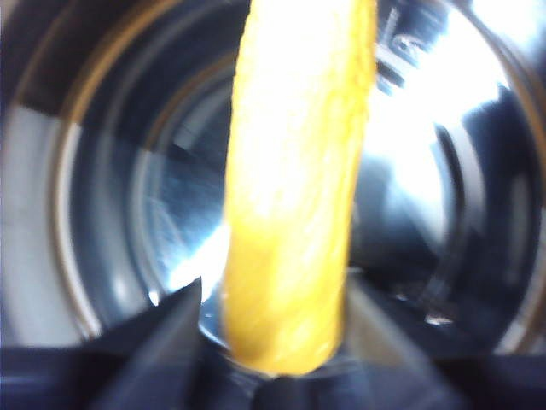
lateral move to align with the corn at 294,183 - right by 0.3cm
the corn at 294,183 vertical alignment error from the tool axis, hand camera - up by 3.9cm
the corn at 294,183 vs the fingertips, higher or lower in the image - higher
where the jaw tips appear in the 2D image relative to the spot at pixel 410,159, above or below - below
